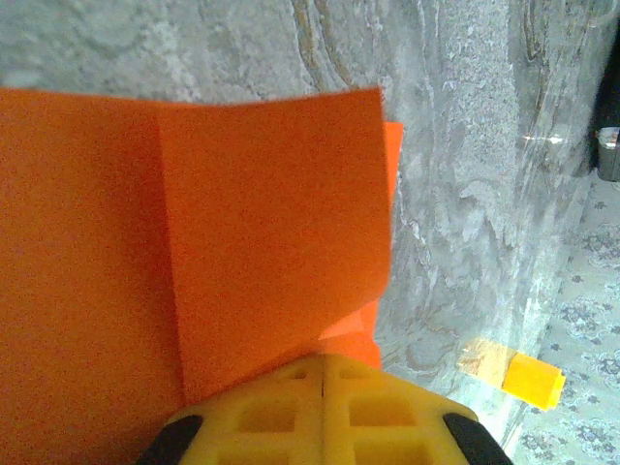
In camera coordinates, the spot at (338, 71) has a depth of 0.075 meters.
Along the camera's viewing axis, the spot at (480, 30) is 0.120 meters out.
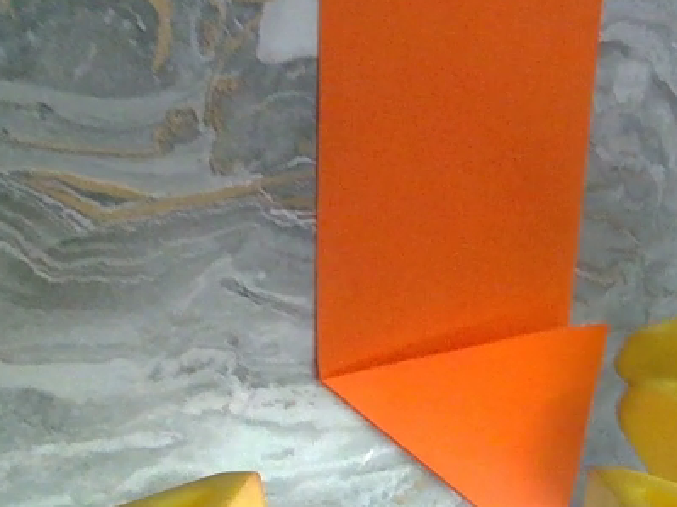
In camera coordinates, the spot at (460, 394) has a depth of 0.187 meters.
Along the camera's viewing axis, the spot at (250, 51) is 0.132 meters out.
